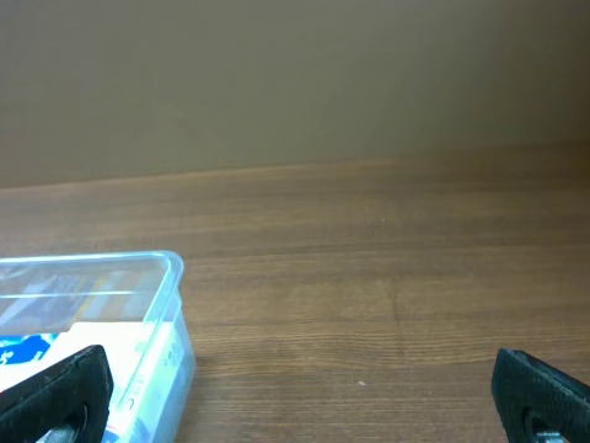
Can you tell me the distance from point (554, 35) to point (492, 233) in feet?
1.041

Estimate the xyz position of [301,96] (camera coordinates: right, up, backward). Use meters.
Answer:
(0.011, 0.181, -0.577)

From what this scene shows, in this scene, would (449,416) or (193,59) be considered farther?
(193,59)

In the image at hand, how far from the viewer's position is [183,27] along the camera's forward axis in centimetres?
53.0

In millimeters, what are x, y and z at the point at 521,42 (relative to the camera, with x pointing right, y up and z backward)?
(312, 246, -530)

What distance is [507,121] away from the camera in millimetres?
592

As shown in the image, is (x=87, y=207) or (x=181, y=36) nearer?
(x=181, y=36)

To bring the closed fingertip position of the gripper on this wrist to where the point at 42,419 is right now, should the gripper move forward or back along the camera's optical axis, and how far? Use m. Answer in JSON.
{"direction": "back", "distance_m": 0.023}

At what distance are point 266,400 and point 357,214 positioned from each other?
261 mm

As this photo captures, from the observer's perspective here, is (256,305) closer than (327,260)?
Yes

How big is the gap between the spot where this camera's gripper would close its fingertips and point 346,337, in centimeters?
24.3

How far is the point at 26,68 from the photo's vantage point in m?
0.563

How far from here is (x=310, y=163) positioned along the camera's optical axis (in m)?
0.630

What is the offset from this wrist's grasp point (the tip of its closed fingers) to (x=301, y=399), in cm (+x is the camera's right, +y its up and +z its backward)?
(0.1, -9.3, -19.0)

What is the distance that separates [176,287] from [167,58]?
1.332 ft

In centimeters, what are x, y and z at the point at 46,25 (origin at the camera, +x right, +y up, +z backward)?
(-32.6, 25.8, -53.2)

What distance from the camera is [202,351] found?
1.090ft

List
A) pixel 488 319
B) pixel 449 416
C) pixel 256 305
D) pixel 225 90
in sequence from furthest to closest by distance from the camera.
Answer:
pixel 225 90, pixel 256 305, pixel 488 319, pixel 449 416

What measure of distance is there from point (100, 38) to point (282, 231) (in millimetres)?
361

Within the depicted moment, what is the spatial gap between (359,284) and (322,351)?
0.084m

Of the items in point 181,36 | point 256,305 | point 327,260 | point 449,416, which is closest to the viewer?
point 449,416

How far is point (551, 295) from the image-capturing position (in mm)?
340

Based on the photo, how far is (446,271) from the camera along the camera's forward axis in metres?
0.383

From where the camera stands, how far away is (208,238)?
0.478m

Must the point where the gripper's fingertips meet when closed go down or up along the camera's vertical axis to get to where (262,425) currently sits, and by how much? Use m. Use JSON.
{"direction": "down", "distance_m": 0.104}

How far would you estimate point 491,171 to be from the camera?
21.52 inches

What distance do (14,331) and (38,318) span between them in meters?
0.031
